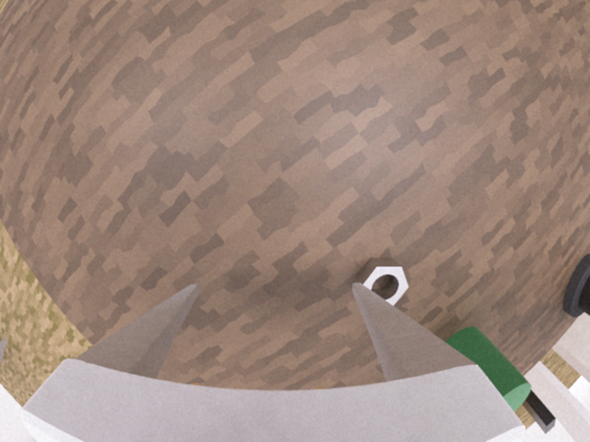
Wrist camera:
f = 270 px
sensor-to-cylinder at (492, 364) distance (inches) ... 6.3
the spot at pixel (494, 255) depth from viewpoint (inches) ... 7.7
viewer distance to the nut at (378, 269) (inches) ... 6.9
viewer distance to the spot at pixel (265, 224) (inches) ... 7.1
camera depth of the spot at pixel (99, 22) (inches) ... 5.3
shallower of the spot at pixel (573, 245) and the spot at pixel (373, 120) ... spot at pixel (373, 120)
